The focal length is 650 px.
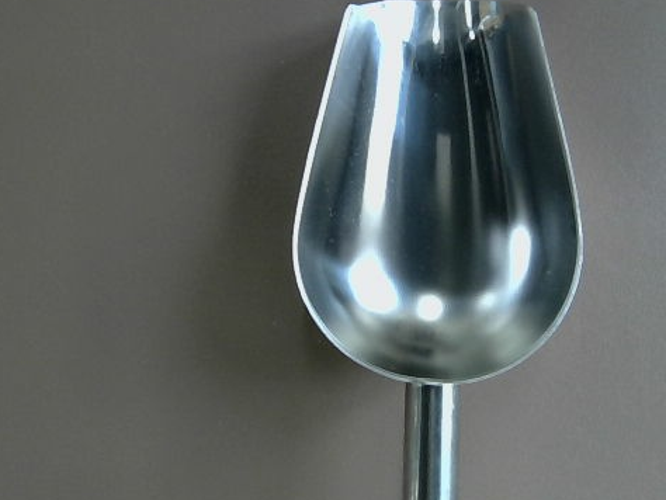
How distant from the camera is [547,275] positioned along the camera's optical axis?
8.67 inches

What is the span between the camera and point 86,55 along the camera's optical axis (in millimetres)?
278

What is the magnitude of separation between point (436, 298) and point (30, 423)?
0.184 metres

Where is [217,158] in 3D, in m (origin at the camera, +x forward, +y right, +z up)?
(0.271, -0.048, 0.038)

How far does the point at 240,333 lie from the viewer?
0.272 metres

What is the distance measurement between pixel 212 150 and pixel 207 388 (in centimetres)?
9.9

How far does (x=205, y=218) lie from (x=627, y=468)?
0.197 m

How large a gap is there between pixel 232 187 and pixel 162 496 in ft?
0.437

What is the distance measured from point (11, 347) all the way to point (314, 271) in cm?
14.7

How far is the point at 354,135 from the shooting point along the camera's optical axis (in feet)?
0.776

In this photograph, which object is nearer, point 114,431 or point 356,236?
point 356,236

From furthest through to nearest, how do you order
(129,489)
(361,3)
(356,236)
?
(129,489) > (361,3) > (356,236)

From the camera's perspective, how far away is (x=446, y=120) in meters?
0.236

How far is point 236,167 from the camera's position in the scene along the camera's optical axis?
10.63 inches

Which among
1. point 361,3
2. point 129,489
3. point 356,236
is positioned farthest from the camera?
point 129,489

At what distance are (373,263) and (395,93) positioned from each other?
0.208 ft

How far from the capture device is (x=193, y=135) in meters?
0.272

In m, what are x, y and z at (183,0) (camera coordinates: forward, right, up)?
(0.271, -0.061, 0.103)

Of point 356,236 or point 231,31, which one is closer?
point 356,236

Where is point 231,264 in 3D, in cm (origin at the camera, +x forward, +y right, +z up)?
(27.2, -4.2, -0.6)

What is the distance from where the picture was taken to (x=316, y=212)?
23.1 cm

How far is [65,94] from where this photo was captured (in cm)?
28.0
